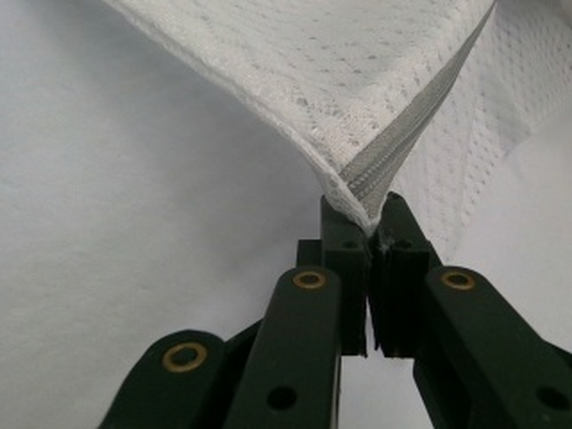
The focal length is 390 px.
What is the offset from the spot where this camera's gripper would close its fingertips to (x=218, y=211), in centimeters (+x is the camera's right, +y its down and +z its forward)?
(-4.0, -0.3, 0.8)

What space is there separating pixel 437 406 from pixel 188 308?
6.8cm

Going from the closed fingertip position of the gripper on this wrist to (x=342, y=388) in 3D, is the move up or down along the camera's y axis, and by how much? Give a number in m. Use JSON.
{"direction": "down", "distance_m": 0.052}

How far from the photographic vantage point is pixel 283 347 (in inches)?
2.26

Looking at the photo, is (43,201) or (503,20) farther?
(503,20)

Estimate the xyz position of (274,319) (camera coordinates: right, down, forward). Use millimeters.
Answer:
(-2, 17, 64)

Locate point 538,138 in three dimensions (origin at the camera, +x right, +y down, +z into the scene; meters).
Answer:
(0.133, -0.040, 0.193)

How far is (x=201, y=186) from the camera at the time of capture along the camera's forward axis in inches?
4.65

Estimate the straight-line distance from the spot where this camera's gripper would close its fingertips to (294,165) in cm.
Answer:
2.9

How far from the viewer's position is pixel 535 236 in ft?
0.564

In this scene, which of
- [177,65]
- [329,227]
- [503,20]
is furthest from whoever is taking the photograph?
[503,20]

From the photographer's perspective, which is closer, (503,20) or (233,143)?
(233,143)

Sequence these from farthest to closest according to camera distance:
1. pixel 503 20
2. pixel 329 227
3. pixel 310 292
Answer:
pixel 503 20, pixel 329 227, pixel 310 292

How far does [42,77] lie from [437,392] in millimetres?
122

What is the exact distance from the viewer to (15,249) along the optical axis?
9.8cm

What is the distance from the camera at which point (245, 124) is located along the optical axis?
122 mm

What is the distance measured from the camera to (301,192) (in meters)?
0.130

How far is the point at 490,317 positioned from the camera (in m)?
0.059

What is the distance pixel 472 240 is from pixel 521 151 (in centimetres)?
6.5

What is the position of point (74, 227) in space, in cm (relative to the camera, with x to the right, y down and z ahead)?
(-5.4, 0.3, 10.3)

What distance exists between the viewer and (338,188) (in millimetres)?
97

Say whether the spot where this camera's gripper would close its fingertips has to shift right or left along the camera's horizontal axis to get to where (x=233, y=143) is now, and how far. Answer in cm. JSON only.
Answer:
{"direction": "left", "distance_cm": 3.6}

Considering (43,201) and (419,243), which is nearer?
(419,243)

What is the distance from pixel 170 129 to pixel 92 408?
76 mm

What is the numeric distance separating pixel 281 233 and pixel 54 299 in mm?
62

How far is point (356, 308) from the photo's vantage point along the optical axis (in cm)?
7.9

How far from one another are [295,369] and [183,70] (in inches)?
3.79
